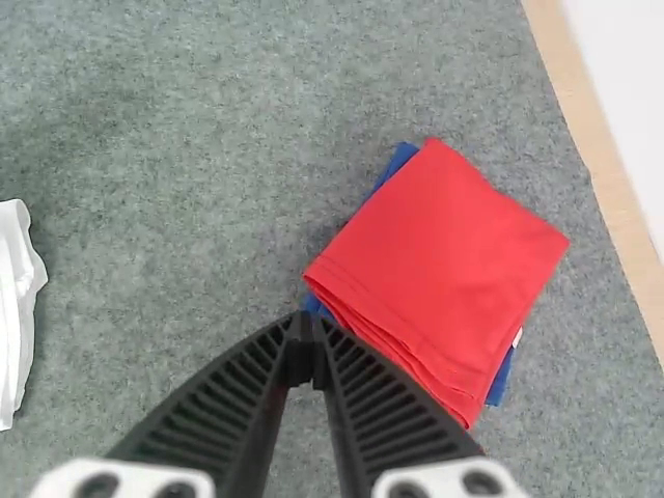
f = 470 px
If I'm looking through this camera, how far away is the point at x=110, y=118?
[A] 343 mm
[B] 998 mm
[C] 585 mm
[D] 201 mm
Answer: [A]
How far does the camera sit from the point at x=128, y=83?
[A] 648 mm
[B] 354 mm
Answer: [B]
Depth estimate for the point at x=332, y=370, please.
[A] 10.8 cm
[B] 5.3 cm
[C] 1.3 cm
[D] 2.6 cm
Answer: [A]
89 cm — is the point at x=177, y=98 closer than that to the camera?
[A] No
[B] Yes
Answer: [B]
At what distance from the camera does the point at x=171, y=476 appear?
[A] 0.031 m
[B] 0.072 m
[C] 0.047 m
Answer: [B]
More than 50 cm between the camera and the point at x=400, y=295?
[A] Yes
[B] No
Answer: [B]
